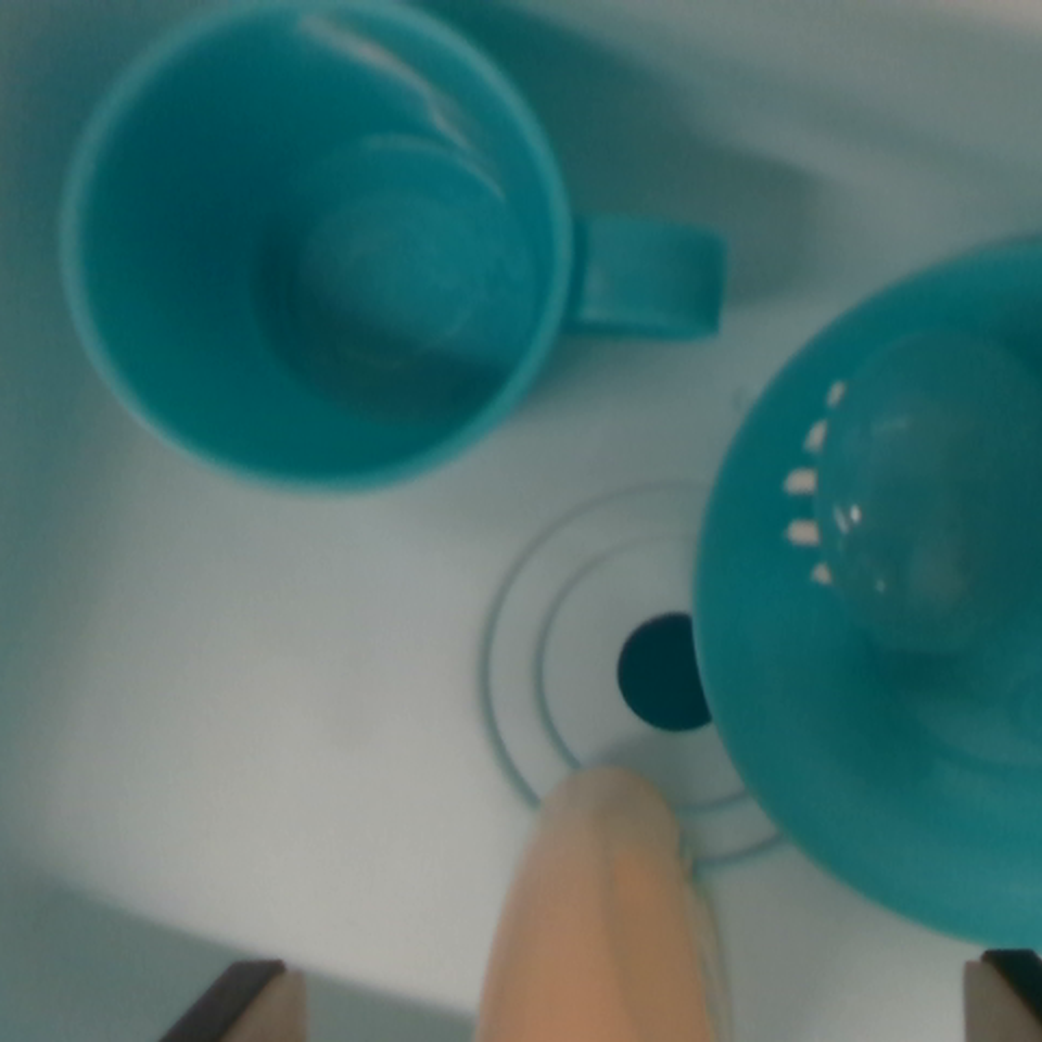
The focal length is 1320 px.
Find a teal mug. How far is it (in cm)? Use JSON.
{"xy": [318, 239], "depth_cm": 19.2}
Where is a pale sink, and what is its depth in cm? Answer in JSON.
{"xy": [263, 739], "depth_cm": 20.2}
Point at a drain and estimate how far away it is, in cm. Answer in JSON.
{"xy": [665, 669], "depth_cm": 20.2}
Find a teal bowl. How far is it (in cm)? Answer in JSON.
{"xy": [1023, 826], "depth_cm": 18.8}
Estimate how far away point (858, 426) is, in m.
0.17
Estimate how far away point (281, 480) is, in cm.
15.5
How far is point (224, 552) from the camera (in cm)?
19.9
